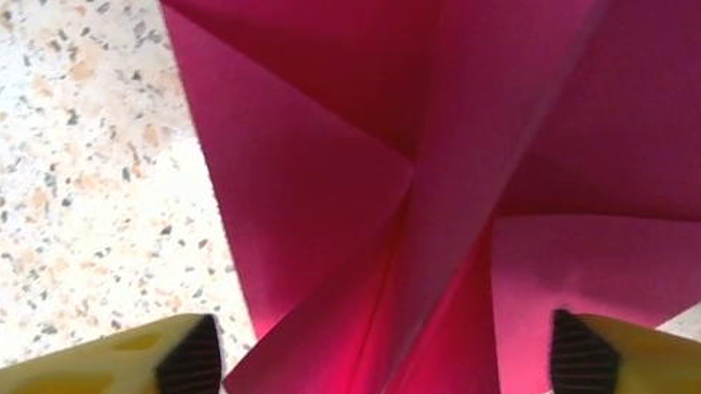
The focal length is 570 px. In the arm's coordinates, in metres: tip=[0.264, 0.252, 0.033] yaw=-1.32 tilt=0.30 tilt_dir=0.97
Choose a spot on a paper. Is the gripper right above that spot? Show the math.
Paper: at (507, 31)
Spot straight below the gripper: (387, 342)
Error right in the picture ≈ 0.018 m
Error up in the picture ≈ 0.051 m
Picture right, in the arm's axes = (cos(yaw), sin(yaw)) = (cos(-1.32), sin(-1.32)) = (0.248, -0.969)
Picture up, in the arm's axes = (-sin(yaw), cos(yaw)) = (0.969, 0.248)
Move = error right × picture right + error up × picture up = 0.018 × (0.248, -0.969) + 0.051 × (0.969, 0.248) = (0.054, -0.005) m
New position = tip + move = (0.264, 0.252) + (0.054, -0.005) = (0.318, 0.247) m
Distance to move = √(0.054² + (-0.005)²) = 0.054 m
Lined up (within 0.02 m)? 0.054 ≥ 0.02, so no
